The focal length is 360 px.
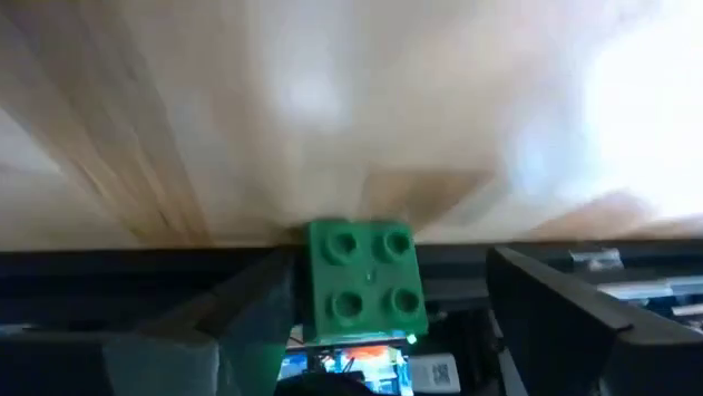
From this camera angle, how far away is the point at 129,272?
0.100m

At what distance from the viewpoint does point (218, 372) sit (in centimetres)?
5.9

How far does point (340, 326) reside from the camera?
3.57 inches

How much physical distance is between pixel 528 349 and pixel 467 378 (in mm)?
53

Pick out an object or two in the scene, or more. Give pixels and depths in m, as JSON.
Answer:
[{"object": "green four-stud block", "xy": [363, 281], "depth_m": 0.096}]

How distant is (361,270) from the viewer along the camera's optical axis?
9.6 cm

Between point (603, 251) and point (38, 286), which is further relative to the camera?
point (603, 251)

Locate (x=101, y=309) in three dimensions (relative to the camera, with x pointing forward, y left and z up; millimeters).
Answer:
(97, 67, -30)

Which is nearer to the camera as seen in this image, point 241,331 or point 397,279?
point 241,331

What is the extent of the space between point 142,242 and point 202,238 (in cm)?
1.7

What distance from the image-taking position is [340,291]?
9.1 centimetres

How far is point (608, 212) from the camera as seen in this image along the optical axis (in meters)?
0.117

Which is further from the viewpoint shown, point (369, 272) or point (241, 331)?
point (369, 272)

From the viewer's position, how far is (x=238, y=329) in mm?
66

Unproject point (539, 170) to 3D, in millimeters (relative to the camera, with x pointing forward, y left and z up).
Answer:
(82, -44, 6)

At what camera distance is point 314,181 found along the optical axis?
77 millimetres

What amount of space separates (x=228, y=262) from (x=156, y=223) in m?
0.025

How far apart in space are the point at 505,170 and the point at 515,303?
0.109ft
